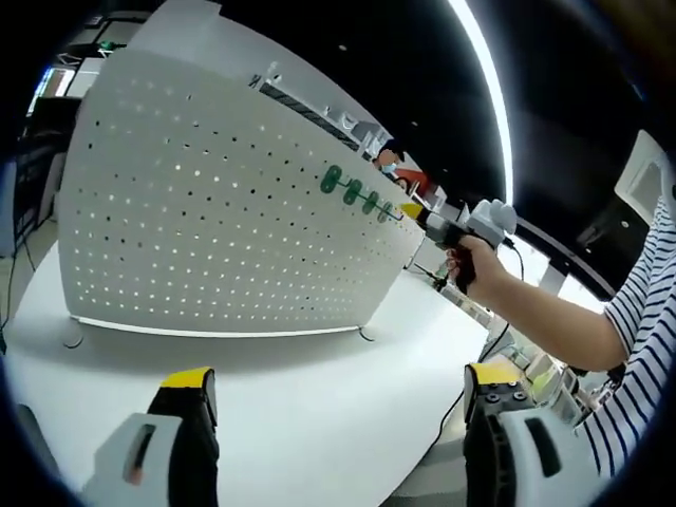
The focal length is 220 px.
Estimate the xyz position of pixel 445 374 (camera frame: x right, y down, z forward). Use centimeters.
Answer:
(33.7, 35.4, 59.2)

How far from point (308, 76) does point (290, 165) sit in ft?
9.52

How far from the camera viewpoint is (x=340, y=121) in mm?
2317

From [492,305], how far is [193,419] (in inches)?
13.10

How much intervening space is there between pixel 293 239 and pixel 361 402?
12.65 inches

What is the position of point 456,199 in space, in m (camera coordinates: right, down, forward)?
(3.056, -1.672, 5.090)

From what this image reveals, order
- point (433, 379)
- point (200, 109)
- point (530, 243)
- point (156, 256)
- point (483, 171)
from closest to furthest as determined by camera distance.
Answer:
point (200, 109), point (156, 256), point (433, 379), point (483, 171), point (530, 243)

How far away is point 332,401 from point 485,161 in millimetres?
4006

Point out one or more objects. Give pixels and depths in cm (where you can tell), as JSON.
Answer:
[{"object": "white pegboard", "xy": [211, 211], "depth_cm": 23.9}, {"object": "black-and-white striped sleeve", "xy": [634, 349]}]

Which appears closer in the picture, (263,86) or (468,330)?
(468,330)

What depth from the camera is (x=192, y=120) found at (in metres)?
0.17

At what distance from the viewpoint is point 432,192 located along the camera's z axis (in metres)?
4.48

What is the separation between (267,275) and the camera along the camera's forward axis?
34.2cm

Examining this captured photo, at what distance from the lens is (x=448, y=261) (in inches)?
13.44

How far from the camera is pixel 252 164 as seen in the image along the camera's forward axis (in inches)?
9.44

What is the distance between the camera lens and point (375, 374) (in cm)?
46.2

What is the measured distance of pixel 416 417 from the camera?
1.214ft

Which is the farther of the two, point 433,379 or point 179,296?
point 433,379
